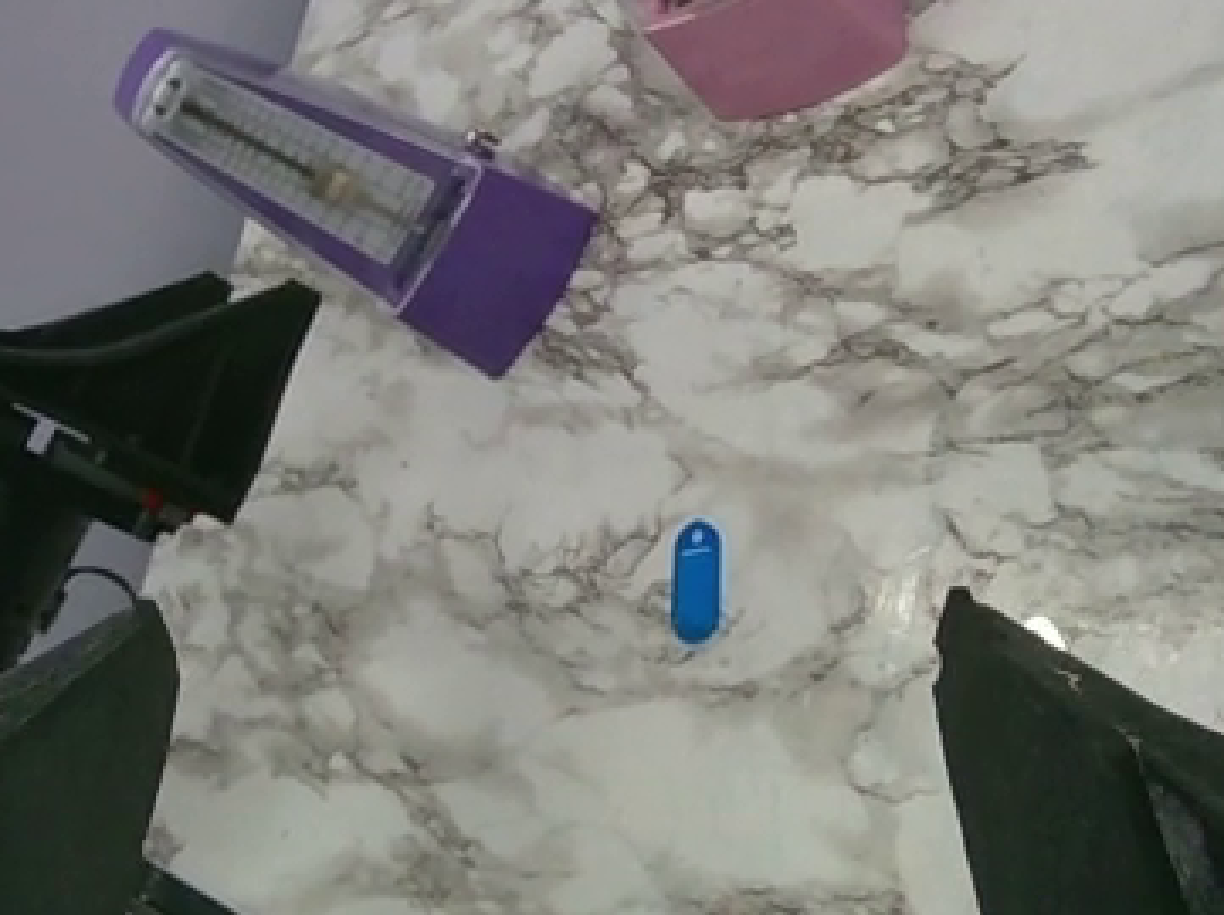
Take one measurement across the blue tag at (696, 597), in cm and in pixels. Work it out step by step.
Physical span: about 4.9 cm
Opposite edges: (696, 520), (696, 642)
Span in pixels = 642 - 520 = 122 px
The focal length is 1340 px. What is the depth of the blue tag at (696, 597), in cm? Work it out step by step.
Distance = focal length * physical span / span in pixels = 1340 * 4.9 / 122 = 53.8 cm
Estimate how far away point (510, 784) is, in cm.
57.1
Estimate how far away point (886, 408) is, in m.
0.495
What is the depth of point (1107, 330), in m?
0.444
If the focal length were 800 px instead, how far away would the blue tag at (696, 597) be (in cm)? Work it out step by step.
Distance = focal length * physical span / span in pixels = 800 * 4.9 / 122 = 32.1 cm
